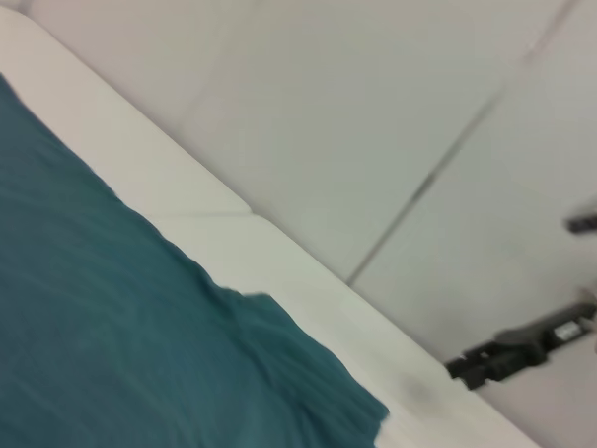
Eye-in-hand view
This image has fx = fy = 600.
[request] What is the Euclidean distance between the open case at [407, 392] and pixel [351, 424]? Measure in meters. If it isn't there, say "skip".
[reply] skip
